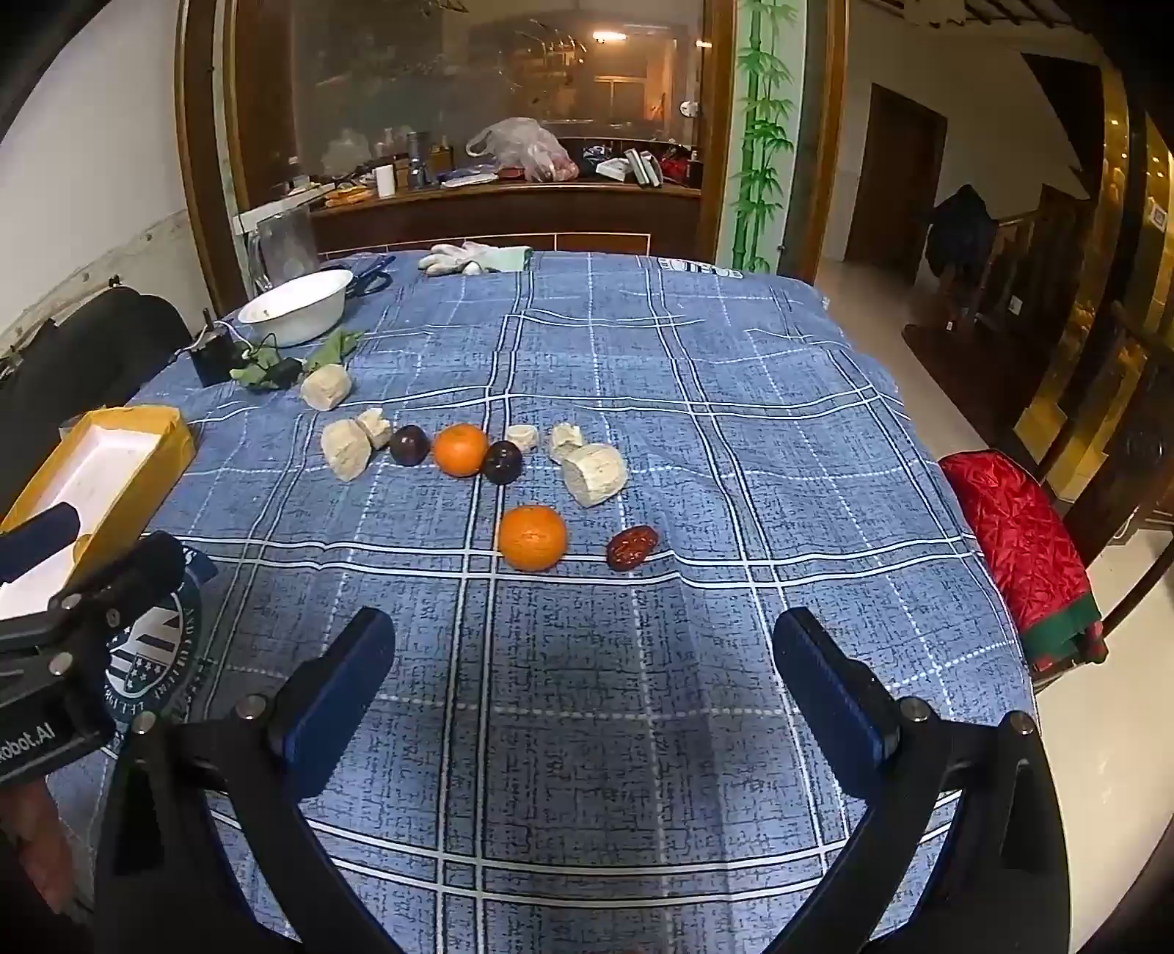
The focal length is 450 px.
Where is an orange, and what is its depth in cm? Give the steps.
Location: (533, 537)
Edge pixels: (497, 538), (567, 538)
Size in the image = 567 − 497 = 70 px
True size ≈ 3.5 cm
Depth = focal length × true size / size in the image = 450 × 3.5 / 70 = 22.5 cm
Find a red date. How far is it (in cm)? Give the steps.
Location: (630, 547)
Edge pixels: (607, 563), (656, 532)
Size in the image = √((656 − 607)² + (563 − 532)²) = 58 px
True size ≈ 3.0 cm
Depth = focal length × true size / size in the image = 450 × 3.0 / 58 = 23.3 cm
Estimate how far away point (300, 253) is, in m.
0.47
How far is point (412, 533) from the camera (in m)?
0.25
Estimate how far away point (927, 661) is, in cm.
16.9
